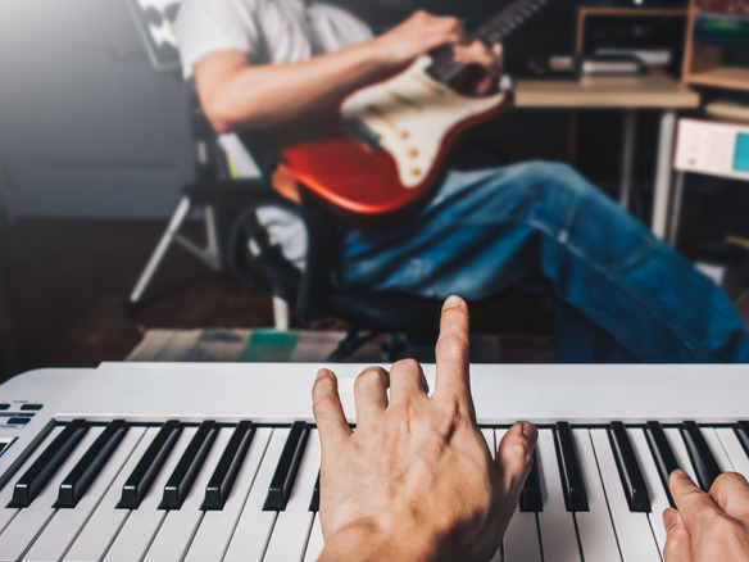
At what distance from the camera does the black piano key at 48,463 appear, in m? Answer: The camera is 0.705 meters from the black piano key at 48,463.
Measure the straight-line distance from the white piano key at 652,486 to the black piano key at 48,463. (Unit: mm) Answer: Close to 444 millimeters.
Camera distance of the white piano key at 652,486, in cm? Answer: Depth: 70.8 centimeters.
